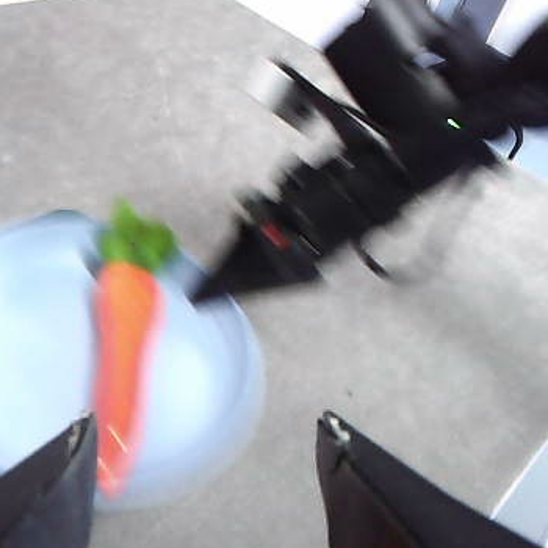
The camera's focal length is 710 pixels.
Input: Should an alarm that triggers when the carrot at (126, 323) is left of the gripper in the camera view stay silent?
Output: No
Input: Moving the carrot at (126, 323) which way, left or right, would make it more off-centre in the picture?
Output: Left
